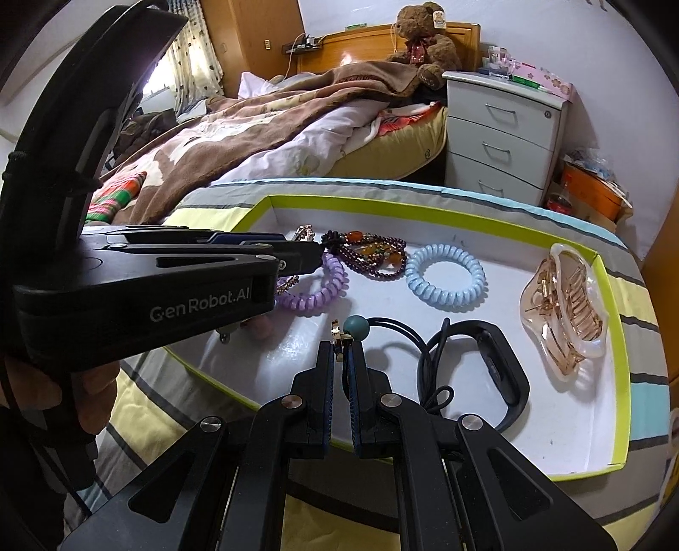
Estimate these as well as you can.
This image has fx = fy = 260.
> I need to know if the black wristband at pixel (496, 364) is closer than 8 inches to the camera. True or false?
true
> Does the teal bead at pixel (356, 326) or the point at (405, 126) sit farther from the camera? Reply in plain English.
For the teal bead at pixel (356, 326) versus the point at (405, 126), the deeper object is the point at (405, 126).
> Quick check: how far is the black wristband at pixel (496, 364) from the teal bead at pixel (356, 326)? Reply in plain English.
Between the black wristband at pixel (496, 364) and the teal bead at pixel (356, 326), the distance is 3.0 inches.
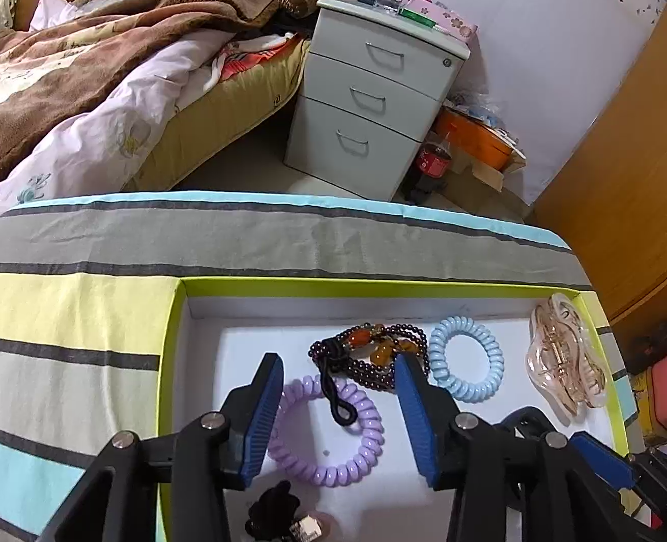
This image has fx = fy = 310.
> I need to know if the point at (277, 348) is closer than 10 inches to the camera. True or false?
true
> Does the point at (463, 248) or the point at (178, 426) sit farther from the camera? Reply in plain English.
For the point at (463, 248) versus the point at (178, 426), the deeper object is the point at (463, 248).
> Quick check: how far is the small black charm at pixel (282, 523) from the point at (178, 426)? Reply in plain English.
Between the small black charm at pixel (282, 523) and the point at (178, 426), the distance is 2.2 inches.
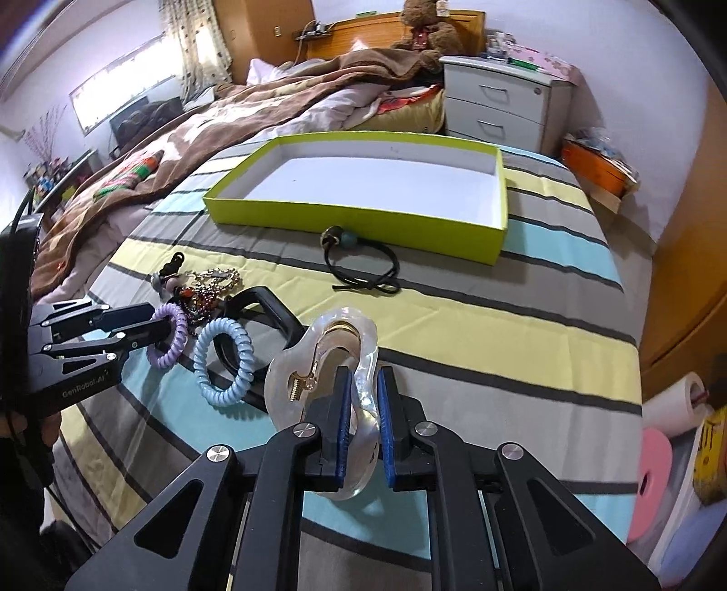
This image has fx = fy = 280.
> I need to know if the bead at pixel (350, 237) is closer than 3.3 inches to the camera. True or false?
false
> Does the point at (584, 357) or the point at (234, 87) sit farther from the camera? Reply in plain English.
For the point at (584, 357) versus the point at (234, 87), the deeper object is the point at (234, 87).
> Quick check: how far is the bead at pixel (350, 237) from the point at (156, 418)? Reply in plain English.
Between the bead at pixel (350, 237) and the point at (156, 418), the distance is 7.7 inches.
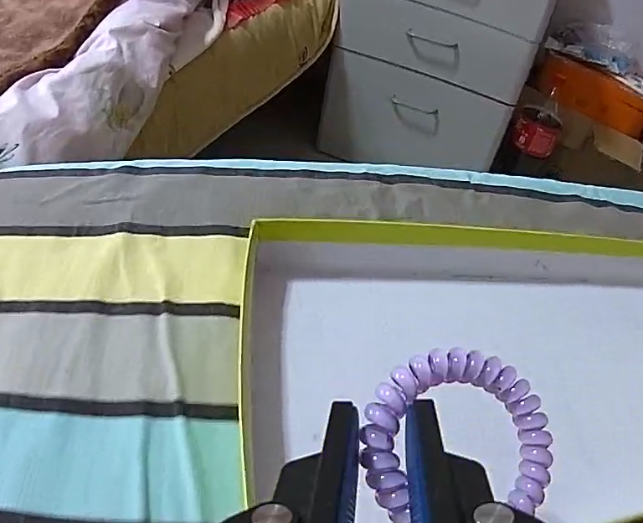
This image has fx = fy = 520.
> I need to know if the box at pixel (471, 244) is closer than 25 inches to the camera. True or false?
true
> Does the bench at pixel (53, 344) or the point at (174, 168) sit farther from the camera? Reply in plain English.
For the bench at pixel (53, 344) versus the point at (174, 168), the deeper object is the point at (174, 168).
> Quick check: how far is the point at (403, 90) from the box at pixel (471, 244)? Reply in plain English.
Between the point at (403, 90) and the box at pixel (471, 244), the distance is 32.0 inches.
